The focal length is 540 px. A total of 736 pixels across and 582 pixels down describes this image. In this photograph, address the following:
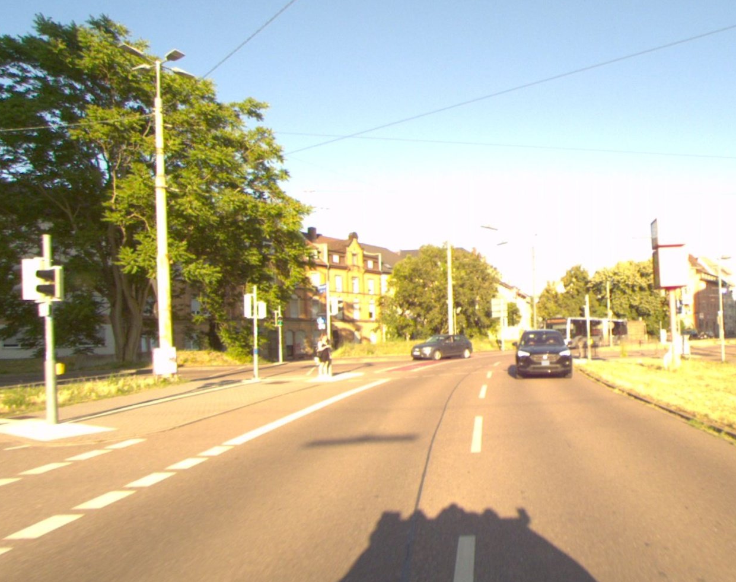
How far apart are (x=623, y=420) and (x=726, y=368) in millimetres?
12193

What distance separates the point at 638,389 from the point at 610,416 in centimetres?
395

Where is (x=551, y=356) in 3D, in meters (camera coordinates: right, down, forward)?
(6.21, 2.16, 17.13)

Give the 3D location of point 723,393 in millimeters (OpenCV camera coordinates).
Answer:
(8435, 2388, 11030)

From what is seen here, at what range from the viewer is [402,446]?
26.5ft

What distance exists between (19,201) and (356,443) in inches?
1179

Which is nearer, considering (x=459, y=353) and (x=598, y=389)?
(x=598, y=389)

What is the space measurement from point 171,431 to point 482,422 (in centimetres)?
538

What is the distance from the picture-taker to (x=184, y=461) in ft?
26.4

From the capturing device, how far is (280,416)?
11743mm

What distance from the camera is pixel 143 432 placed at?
1066 cm

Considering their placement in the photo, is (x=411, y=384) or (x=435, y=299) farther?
(x=435, y=299)

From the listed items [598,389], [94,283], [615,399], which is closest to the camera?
[615,399]

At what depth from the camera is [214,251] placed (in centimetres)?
3670

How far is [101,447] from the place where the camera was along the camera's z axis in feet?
30.8

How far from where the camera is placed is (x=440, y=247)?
6070 centimetres

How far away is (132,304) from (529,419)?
29.9 meters

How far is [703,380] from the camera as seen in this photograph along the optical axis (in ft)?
45.8

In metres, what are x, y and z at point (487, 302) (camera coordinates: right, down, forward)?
(13.53, 1.22, 58.35)

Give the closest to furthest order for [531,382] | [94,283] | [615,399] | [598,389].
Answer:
1. [615,399]
2. [598,389]
3. [531,382]
4. [94,283]

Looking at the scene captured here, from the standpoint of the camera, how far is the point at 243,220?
37.2 metres

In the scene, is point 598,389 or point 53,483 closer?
point 53,483

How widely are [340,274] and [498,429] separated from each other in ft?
206
